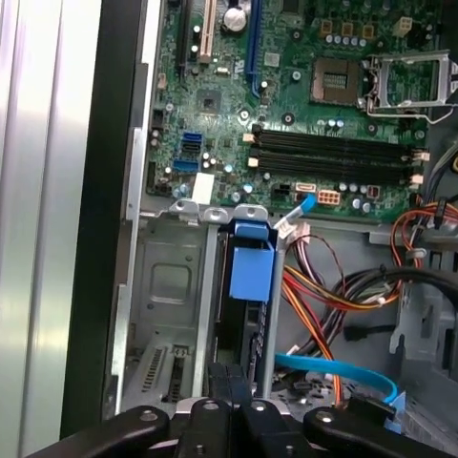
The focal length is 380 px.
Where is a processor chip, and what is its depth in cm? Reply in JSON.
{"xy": [334, 86], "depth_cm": 33.1}
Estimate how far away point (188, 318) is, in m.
0.347
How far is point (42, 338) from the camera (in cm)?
35.2
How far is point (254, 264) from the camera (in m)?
0.193
